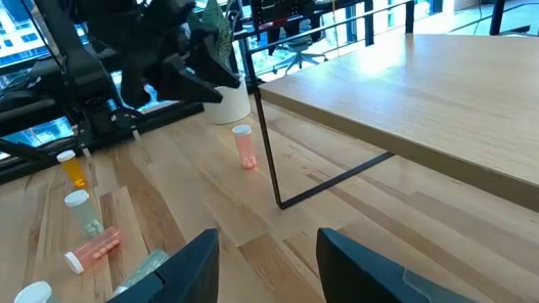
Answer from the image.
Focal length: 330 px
gripper has to go right for the white cap at (34, 296)? (yes/no) -> No
How far is the pink bottle at (240, 129) from where the fingertips are? -> 0.385 meters
In the robot's wrist image, does the tool tip move up or down to aim at the white cap at (34, 296)? -> Down
